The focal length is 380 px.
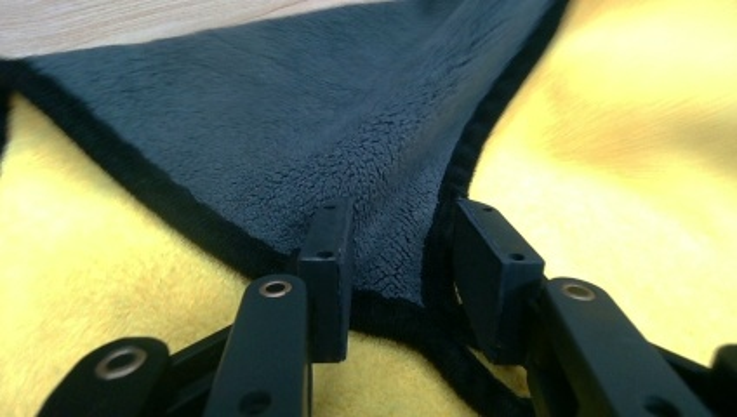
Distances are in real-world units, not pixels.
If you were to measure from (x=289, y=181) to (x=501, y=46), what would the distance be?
115 millimetres

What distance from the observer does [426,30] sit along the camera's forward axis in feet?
0.50

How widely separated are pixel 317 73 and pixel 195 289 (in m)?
0.08

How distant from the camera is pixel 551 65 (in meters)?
0.17

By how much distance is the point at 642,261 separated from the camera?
0.12m

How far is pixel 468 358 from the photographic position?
0.08 meters

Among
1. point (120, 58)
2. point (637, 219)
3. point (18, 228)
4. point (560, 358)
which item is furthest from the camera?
point (637, 219)

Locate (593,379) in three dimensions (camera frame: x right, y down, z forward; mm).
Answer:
(29, 22, 49)

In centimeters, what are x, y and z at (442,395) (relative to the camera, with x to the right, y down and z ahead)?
(1.6, 4.1, 8.2)

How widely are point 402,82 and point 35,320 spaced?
4.60 inches

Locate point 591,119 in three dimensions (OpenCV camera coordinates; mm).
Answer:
(93, -38, 157)

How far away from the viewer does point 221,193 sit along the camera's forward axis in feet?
0.32

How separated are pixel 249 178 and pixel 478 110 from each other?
0.298 ft

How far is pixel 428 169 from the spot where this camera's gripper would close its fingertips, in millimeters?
22

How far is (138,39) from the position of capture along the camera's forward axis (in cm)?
14.1

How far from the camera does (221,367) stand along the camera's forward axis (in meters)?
0.05

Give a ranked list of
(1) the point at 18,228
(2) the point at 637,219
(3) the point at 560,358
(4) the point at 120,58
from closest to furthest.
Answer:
(3) the point at 560,358, (1) the point at 18,228, (4) the point at 120,58, (2) the point at 637,219

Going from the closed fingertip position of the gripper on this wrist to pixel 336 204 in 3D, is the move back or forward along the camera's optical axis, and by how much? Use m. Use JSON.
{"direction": "back", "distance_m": 0.018}

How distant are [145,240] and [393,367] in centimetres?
6.5

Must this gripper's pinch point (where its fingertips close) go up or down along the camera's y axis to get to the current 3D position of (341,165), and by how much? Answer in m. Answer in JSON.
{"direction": "up", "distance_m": 0.019}

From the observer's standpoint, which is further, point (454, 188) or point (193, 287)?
point (454, 188)

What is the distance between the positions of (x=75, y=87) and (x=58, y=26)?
0.197 ft

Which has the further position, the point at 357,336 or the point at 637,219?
the point at 637,219

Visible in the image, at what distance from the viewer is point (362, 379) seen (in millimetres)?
85

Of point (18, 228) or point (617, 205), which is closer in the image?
point (18, 228)

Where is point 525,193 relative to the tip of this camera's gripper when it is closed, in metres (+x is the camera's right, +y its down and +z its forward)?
(0.044, -0.013, 0.016)

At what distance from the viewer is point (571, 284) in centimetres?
6.9
